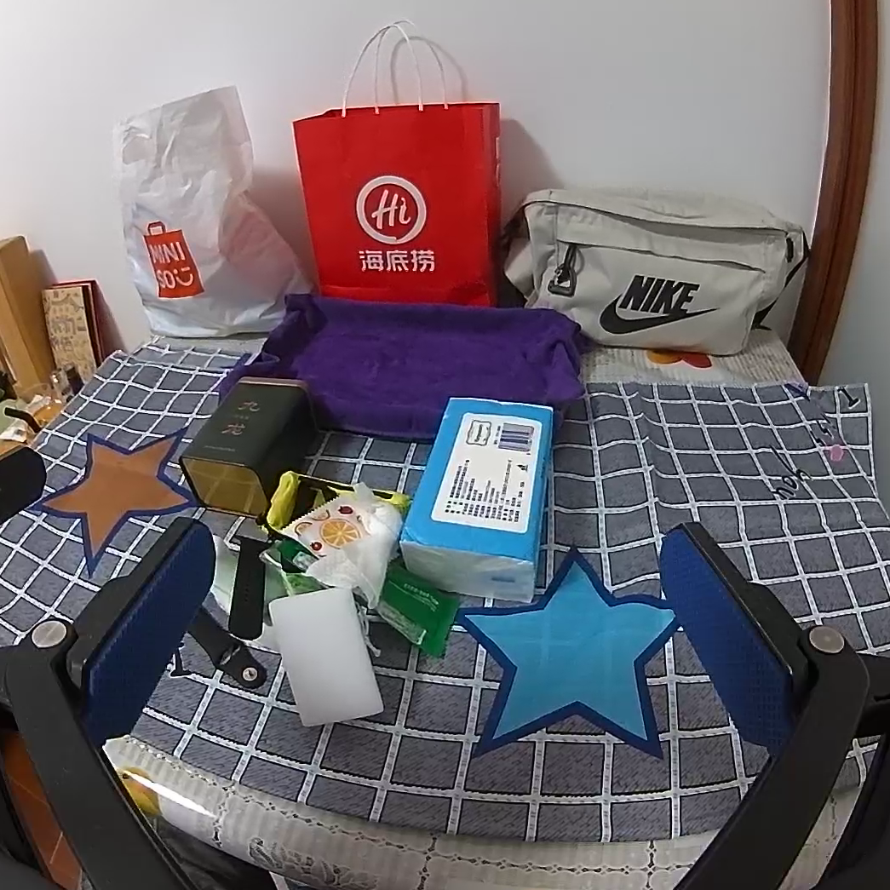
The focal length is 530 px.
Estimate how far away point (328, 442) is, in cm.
49.2
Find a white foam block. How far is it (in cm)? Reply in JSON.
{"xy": [325, 659], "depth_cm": 26.5}
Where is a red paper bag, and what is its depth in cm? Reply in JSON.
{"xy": [401, 183], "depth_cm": 57.5}
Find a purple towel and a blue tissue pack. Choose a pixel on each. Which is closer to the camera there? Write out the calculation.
Purple towel: pixel (382, 367), depth ≈ 59.1 cm
Blue tissue pack: pixel (472, 525), depth ≈ 33.3 cm
Compare the depths: 33.3 < 59.1
Answer: blue tissue pack
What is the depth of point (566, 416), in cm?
51.0
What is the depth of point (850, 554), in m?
0.317
